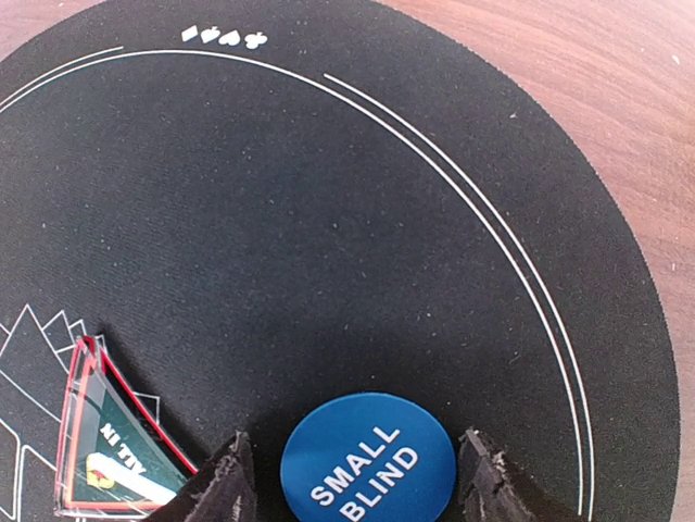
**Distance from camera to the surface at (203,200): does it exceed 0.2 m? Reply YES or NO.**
NO

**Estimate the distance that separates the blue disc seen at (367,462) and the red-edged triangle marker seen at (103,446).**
approximately 0.084 m

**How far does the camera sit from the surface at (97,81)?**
approximately 0.123 m

